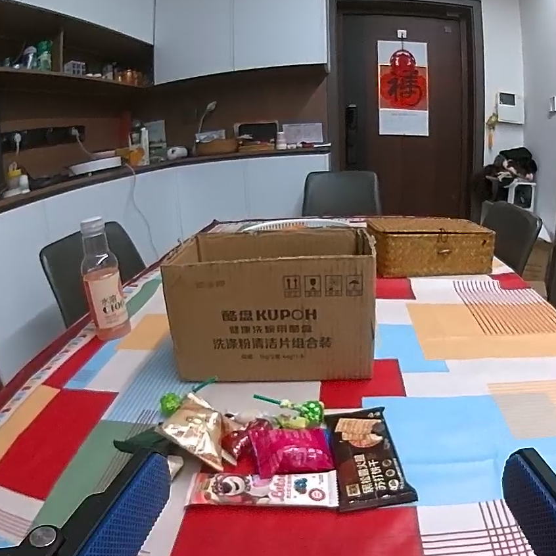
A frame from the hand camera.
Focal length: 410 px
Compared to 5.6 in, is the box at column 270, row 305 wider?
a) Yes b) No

a) Yes

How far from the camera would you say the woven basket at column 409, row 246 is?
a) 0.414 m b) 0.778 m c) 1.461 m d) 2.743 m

b) 0.778 m

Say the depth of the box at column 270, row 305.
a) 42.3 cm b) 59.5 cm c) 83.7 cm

a) 42.3 cm

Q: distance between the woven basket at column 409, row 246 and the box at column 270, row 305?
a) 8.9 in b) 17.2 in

b) 17.2 in

